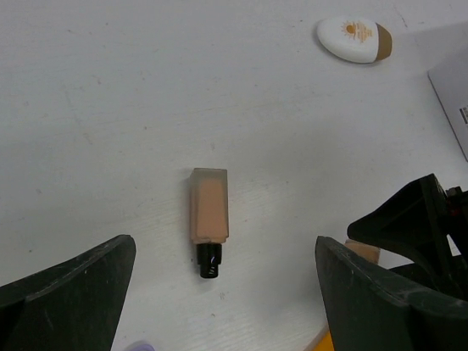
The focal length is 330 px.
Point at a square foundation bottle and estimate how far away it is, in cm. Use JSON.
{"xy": [208, 214], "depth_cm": 30.0}
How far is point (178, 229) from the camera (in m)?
0.32
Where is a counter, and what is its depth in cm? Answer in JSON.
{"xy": [98, 110], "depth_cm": 32.0}
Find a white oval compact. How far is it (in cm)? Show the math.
Location: (353, 40)
Endpoints: (352, 62), (355, 17)
Apparent size = sqrt((355 - 352)^2 + (62 - 17)^2) = 45 px
Physical size: about 5.4 cm
Distance = focal length * physical size / apparent size = 330 * 5.4 / 45 = 39.6 cm
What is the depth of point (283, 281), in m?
0.34
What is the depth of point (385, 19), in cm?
45.6
